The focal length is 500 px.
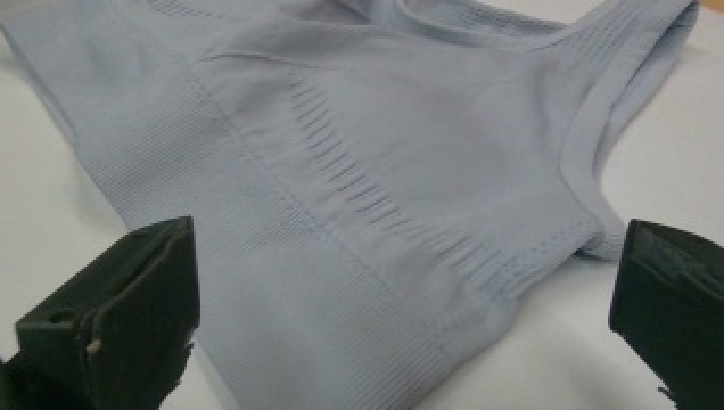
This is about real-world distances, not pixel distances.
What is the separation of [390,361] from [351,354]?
0.47 inches

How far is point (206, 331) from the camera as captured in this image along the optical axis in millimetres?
158

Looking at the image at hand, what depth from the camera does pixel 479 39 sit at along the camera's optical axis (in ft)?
0.911

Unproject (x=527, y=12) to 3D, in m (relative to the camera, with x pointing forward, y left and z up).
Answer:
(0.352, -0.116, 0.135)

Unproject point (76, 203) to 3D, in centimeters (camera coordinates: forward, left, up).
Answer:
(20.4, 11.9, 0.0)

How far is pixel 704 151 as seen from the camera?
23.8 cm

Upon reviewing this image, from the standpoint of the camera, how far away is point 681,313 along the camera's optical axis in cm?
7.7

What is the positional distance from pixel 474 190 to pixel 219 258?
10.2 cm

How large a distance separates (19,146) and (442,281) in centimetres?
20.7

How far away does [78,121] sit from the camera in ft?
0.777

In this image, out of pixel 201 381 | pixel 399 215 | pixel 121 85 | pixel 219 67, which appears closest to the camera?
pixel 201 381

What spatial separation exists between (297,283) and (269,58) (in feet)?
0.371

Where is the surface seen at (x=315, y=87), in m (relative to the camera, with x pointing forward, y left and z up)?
(0.228, 0.021, 0.054)

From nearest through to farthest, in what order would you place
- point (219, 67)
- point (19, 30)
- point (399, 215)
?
point (399, 215) → point (219, 67) → point (19, 30)

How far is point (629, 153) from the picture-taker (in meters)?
0.235

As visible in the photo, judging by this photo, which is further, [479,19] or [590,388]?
[479,19]

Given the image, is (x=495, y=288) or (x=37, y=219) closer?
(x=495, y=288)

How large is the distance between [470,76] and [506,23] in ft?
0.242

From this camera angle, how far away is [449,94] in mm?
242

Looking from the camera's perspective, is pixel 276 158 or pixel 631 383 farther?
pixel 276 158

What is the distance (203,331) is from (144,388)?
0.293 ft

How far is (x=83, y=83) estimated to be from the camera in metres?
0.258

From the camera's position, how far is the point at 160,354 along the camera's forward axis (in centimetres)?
7.6
